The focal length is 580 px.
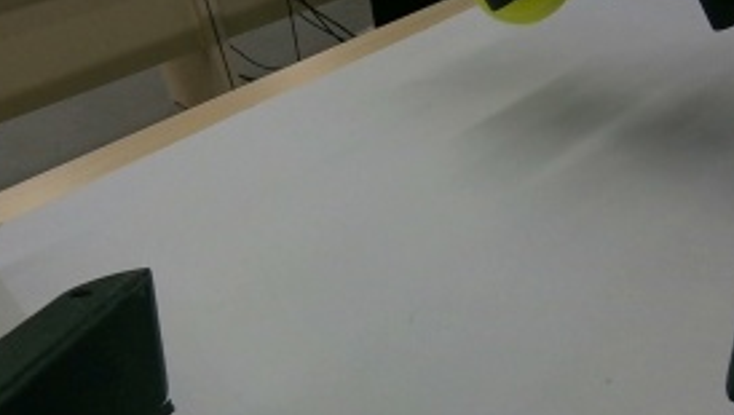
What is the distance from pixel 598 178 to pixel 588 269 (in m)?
0.084

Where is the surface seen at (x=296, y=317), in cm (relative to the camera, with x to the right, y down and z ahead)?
(-3.4, 5.4, 28.2)

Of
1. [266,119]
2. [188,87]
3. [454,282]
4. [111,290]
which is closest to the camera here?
[111,290]

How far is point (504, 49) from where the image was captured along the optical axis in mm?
526

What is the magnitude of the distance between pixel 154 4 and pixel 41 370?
170.7cm

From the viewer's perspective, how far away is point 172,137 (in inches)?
20.14

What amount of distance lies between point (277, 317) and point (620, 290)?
0.541 ft

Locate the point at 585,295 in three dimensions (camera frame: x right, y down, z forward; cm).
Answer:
(10.3, 4.2, 26.7)

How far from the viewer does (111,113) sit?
2.370 meters

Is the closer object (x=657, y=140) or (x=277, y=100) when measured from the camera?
(x=657, y=140)

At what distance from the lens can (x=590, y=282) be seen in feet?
0.896

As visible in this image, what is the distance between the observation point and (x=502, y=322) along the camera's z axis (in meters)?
0.260

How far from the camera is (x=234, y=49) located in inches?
71.30

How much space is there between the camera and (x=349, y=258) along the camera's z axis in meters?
0.313

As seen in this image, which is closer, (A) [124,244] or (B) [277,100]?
(A) [124,244]

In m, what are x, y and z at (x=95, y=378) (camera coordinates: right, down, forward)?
(-0.034, 0.021, 0.072)

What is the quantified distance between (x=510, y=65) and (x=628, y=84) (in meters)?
0.099

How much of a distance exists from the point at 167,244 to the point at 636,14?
486mm

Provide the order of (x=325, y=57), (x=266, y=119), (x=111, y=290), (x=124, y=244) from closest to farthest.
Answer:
(x=111, y=290)
(x=124, y=244)
(x=266, y=119)
(x=325, y=57)

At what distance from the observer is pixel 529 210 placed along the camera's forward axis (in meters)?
0.327

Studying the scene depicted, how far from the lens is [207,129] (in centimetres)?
47.0

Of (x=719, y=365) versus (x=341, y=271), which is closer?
(x=719, y=365)

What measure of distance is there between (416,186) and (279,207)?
0.281ft
